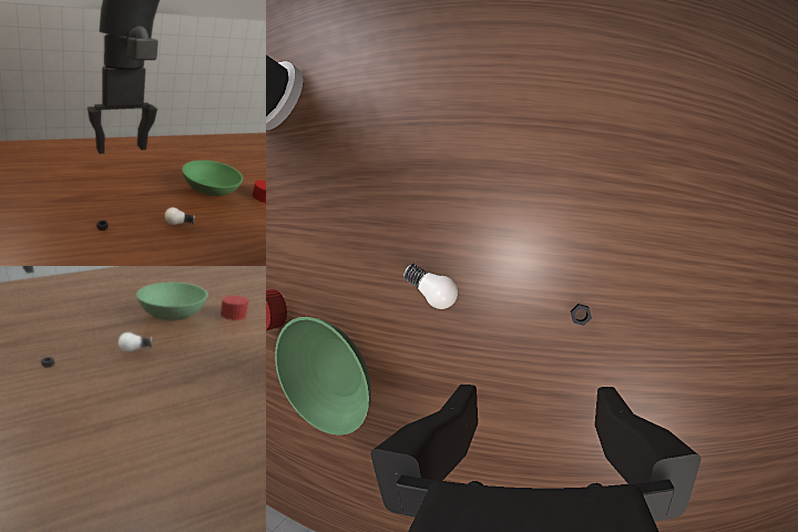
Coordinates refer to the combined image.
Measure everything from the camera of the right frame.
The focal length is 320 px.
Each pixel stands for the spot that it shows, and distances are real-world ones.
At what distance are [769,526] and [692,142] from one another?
0.565 metres

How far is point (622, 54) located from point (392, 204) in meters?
0.269

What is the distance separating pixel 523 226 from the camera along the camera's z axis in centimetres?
27.3

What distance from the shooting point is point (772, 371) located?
269mm

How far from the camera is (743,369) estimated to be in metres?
0.271

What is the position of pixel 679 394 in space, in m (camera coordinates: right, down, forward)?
(0.145, 0.126, 0.274)

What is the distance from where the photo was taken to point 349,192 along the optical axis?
0.909 ft

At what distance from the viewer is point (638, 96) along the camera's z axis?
0.264 meters

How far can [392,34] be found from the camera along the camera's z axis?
269mm

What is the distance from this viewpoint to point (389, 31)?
0.269m

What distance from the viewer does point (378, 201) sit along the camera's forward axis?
0.276 metres

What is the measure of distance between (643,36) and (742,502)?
1.897 ft

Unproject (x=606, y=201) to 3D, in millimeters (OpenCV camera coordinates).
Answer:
(65, -55, 269)

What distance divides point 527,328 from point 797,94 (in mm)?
421
